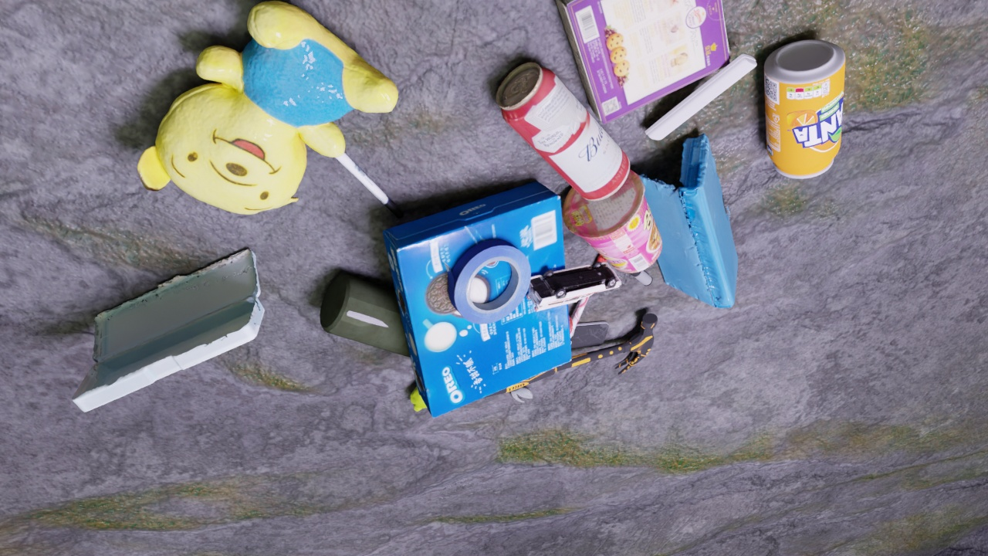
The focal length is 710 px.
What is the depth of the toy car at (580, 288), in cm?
81.6
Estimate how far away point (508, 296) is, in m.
0.760
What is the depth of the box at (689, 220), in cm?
88.6
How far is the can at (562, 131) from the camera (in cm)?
74.3
